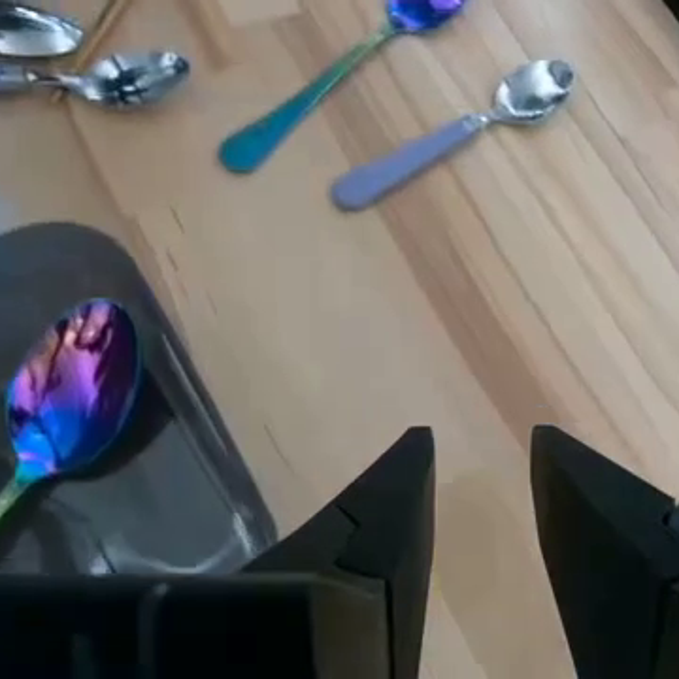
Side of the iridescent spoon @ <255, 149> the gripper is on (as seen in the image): right
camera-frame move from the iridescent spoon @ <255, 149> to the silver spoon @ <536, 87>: 148 mm right, 48 mm up and 40 mm forward
